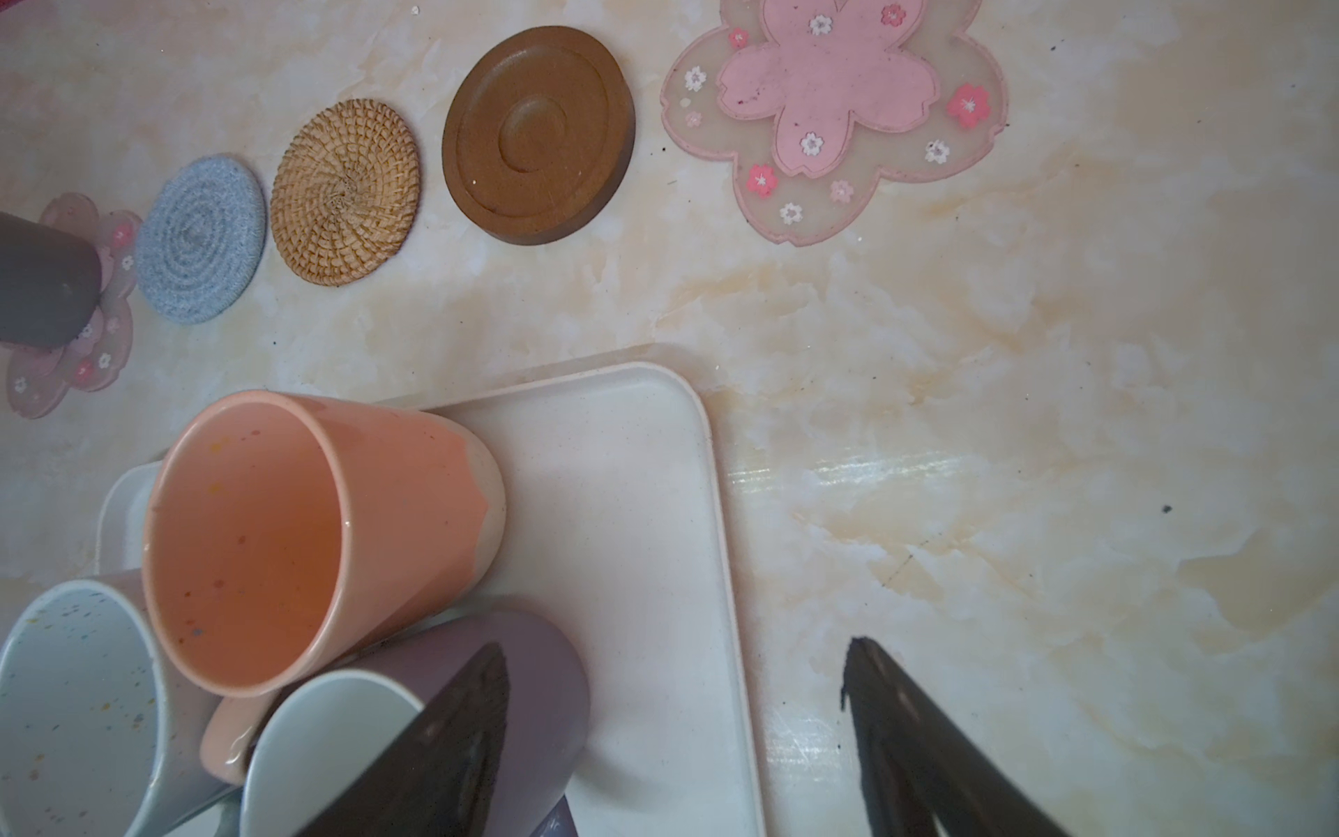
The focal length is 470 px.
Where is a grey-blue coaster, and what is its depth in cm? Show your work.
Position in the image: (202, 234)
Endpoints: (163, 315), (243, 165)
Span in pixels = √((243 − 163)² + (315 − 165)²) = 170 px
True span ≈ 10.5 cm
Depth = focal length × true span ÷ span in pixels = 470 × 10.5 ÷ 170 = 29.0 cm
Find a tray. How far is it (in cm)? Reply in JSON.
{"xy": [611, 559], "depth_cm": 21.6}
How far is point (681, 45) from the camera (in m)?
0.242
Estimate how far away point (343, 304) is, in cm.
27.5
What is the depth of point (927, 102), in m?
0.207
